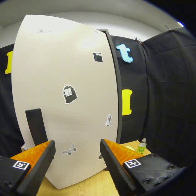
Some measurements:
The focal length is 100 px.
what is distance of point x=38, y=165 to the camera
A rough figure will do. approx. 6 cm
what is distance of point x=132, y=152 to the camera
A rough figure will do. approx. 10 cm
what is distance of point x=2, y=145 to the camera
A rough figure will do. approx. 49 cm
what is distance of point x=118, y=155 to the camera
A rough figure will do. approx. 9 cm
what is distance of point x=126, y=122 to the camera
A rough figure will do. approx. 97 cm
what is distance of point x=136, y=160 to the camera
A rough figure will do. approx. 7 cm
